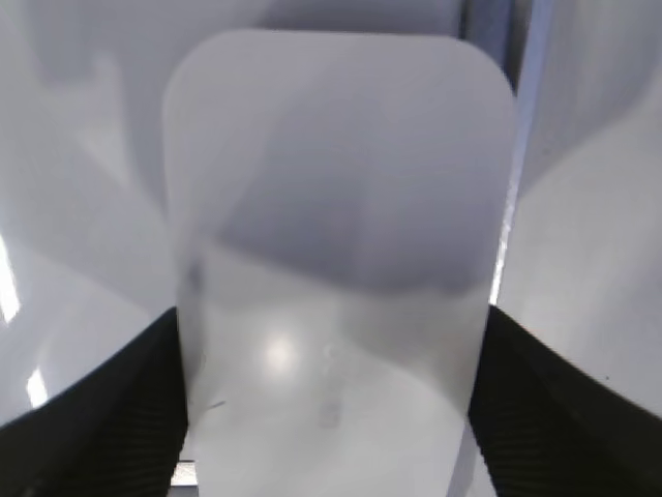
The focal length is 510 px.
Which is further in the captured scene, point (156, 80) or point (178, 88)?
point (156, 80)

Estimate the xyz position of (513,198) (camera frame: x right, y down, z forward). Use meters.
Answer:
(0.048, -0.008, 0.136)

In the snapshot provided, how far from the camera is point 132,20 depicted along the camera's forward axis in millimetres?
114

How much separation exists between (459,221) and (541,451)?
41mm

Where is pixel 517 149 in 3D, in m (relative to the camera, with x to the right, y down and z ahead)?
(0.047, -0.020, 0.130)

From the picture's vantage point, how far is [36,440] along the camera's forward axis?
0.07 metres

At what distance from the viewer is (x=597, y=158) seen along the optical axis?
5.21 inches

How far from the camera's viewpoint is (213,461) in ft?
0.37

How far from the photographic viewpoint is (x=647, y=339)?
0.16 m

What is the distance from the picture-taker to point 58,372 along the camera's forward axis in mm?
158

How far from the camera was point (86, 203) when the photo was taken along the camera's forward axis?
0.436 ft

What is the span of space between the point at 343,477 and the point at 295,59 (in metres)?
0.09

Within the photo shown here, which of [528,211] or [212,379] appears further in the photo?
[528,211]

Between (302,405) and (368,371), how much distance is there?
16 millimetres

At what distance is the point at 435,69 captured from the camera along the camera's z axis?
0.09 metres

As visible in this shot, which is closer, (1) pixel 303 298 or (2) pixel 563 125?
(1) pixel 303 298

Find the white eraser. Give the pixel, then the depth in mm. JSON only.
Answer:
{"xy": [337, 259], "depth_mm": 95}

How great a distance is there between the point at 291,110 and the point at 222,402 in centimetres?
6.1
